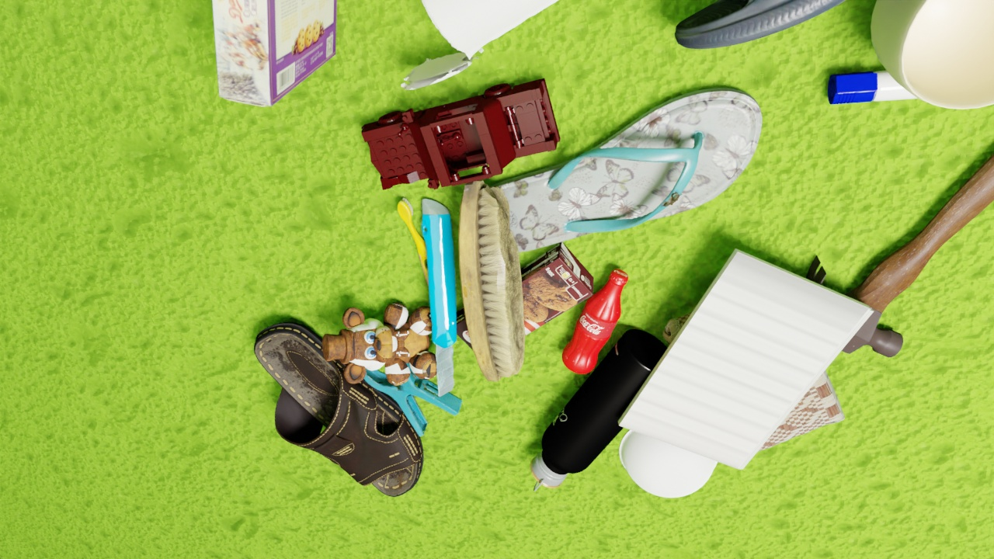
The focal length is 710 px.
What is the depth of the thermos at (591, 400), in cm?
76.4
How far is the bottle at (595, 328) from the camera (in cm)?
70.7
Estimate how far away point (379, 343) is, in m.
0.70
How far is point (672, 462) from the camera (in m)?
0.77
